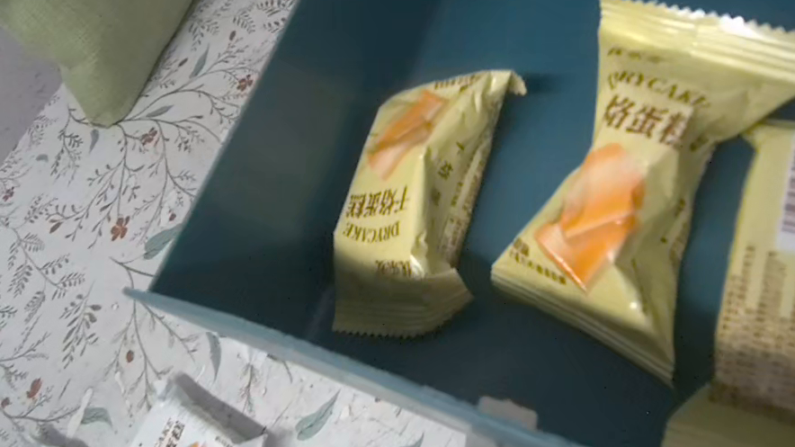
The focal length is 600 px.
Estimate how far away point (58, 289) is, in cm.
41.8
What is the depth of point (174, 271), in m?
0.156
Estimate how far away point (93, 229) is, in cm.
43.4
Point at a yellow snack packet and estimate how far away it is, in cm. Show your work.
Location: (698, 72)
Edge pixels: (572, 323), (717, 14)
Size in pixels = √((717 - 572)² + (323 - 14)²) = 341 px
Real size ≈ 7.8 cm
Depth = focal length · real size / size in pixels = 600 · 7.8 / 341 = 13.7 cm
